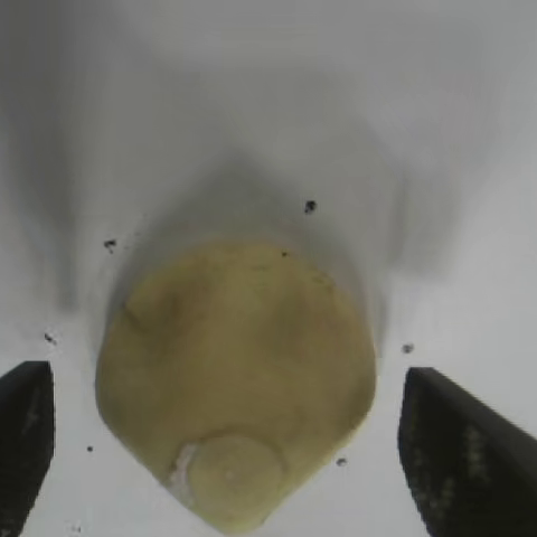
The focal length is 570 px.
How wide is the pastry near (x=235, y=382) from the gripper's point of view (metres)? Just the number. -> 0.055
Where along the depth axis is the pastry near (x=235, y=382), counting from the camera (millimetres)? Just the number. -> 106
